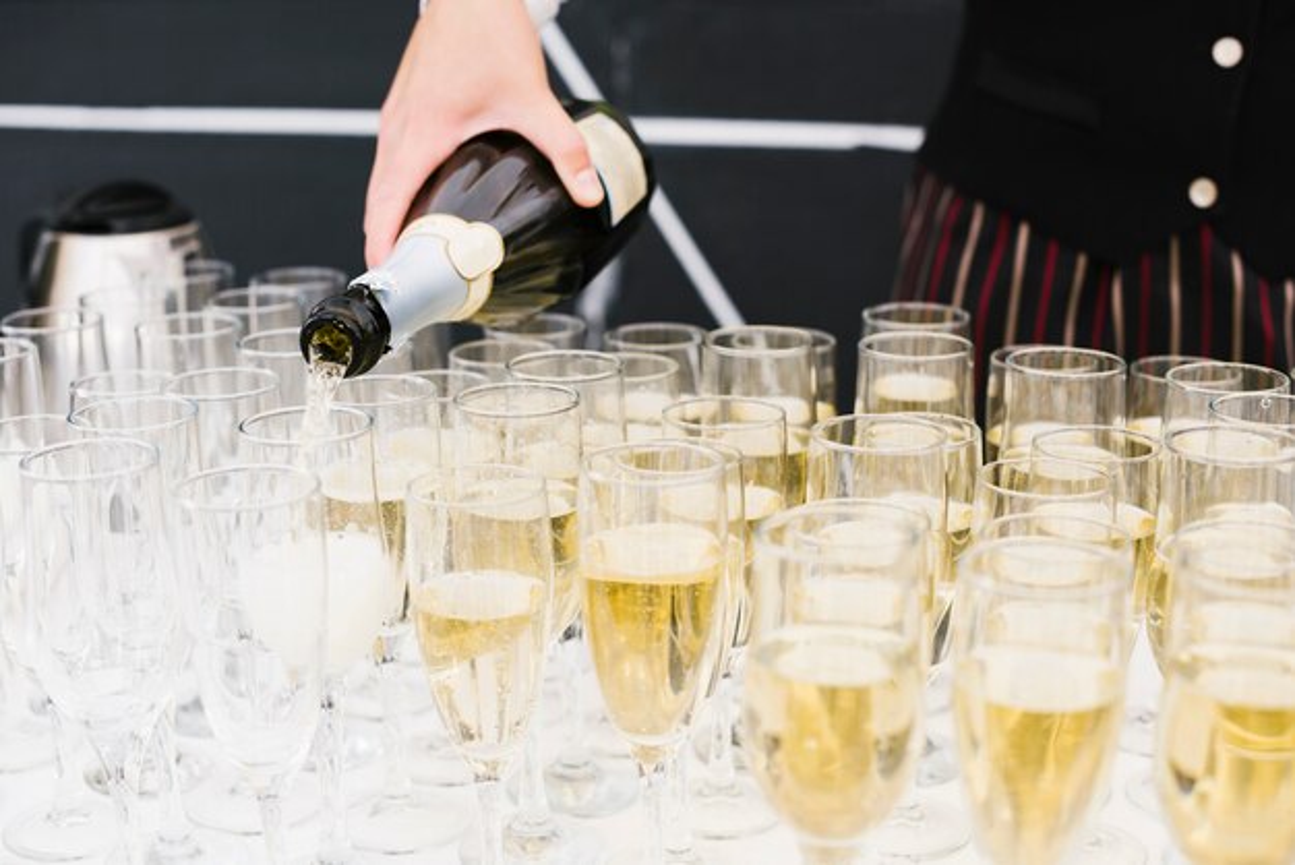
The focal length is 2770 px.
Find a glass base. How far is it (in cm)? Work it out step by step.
Position in the image: (243, 803)
Opposite edges: (185, 806), (317, 801)
Size in the image = √((317 - 185)² + (806 - 801)²) = 132 px
True size ≈ 5.9 cm
Depth = focal length × true size / size in the image = 2770 × 5.9 / 132 = 123.8 cm
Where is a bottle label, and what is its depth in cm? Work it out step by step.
Position in the image: (615, 164)
Opposite edges: (596, 114), (631, 210)
Size in the image = √((631 - 596)² + (210 - 114)²) = 102 px
True size ≈ 5.1 cm
Depth = focal length × true size / size in the image = 2770 × 5.1 / 102 = 138.5 cm
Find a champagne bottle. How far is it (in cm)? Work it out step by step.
Position in the image: (489, 243)
Opposite edges: (303, 350), (642, 147)
Size in the image = √((642 - 303)² + (350 - 147)²) = 395 px
True size ≈ 19.0 cm
Depth = focal length × true size / size in the image = 2770 × 19.0 / 395 = 133.2 cm
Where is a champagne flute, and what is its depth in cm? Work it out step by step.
Position in the image: (754, 510)
Opposite edges: (729, 837), (737, 398)
Size in the image = √((737 - 729)² + (837 - 398)²) = 439 px
True size ≈ 19.0 cm
Depth = focal length × true size / size in the image = 2770 × 19.0 / 439 = 119.9 cm
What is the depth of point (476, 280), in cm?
128.6
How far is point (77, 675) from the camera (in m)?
1.108
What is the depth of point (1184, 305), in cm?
163.6
